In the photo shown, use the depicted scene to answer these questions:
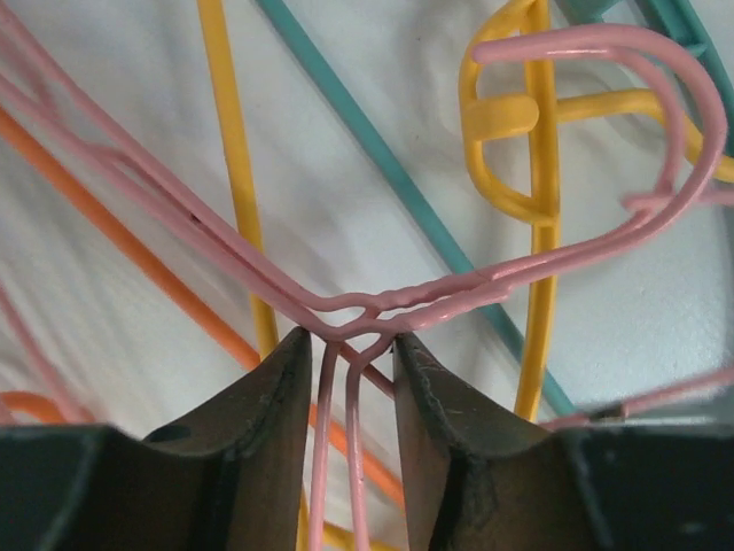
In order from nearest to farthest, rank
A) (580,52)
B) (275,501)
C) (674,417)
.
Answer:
(275,501) → (580,52) → (674,417)

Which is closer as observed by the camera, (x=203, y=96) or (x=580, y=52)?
(x=580, y=52)

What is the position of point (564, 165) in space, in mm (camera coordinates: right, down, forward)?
(64, -36, 162)

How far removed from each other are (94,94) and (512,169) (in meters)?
0.141

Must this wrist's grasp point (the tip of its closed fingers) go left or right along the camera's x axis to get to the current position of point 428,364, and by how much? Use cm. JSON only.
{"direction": "right", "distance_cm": 1.8}

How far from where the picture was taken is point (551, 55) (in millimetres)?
129

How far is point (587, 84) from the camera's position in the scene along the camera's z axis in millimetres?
152

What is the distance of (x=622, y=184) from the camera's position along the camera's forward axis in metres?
0.162

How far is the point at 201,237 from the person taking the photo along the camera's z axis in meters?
0.163

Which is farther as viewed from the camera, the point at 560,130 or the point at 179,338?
the point at 179,338

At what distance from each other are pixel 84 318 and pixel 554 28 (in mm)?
190

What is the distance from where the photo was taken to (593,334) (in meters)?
0.175

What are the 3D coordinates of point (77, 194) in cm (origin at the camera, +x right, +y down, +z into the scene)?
(-10.0, -2.8, 16.7)

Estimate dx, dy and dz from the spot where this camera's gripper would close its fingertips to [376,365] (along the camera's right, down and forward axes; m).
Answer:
(0.008, 0.013, 0.020)

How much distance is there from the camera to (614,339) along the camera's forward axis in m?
0.175

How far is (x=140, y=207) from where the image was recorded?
169mm

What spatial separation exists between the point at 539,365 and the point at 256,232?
4.24 inches

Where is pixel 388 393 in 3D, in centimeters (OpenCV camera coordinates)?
(0.7, 4.2, 17.4)

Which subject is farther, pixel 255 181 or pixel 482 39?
pixel 255 181

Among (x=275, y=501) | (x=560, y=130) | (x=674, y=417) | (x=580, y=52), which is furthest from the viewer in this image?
(x=674, y=417)

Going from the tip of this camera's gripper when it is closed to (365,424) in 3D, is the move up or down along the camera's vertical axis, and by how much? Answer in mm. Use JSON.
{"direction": "down", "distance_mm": 38}

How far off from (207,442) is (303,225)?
0.365 ft

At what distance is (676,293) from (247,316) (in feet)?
0.493

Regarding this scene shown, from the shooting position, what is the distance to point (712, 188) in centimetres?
16.0

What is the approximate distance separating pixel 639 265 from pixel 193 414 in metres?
0.152

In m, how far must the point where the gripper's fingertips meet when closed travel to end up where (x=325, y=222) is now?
0.043

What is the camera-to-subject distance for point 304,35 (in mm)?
156
